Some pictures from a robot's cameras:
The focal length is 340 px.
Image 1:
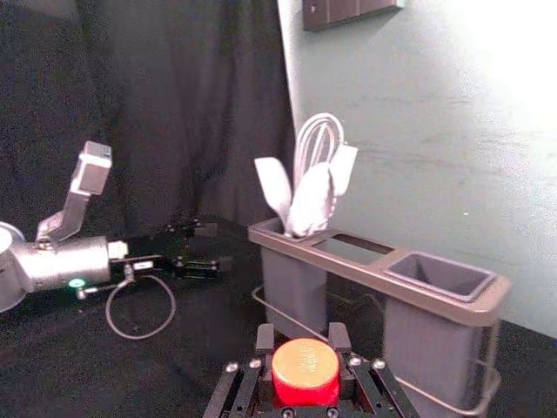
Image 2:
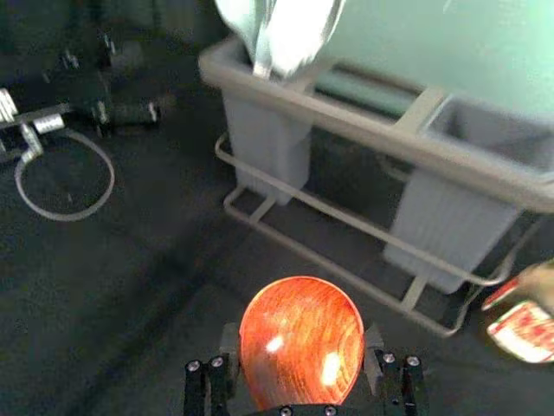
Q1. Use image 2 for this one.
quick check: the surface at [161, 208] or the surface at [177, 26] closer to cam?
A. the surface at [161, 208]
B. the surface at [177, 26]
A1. A. the surface at [161, 208]

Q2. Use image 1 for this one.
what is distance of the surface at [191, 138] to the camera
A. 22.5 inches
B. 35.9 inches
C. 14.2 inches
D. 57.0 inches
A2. B. 35.9 inches

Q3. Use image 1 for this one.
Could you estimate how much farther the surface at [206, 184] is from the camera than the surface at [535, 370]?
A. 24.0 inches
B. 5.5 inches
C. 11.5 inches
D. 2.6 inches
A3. A. 24.0 inches

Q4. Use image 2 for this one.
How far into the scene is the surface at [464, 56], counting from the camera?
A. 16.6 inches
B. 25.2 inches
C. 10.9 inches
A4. B. 25.2 inches

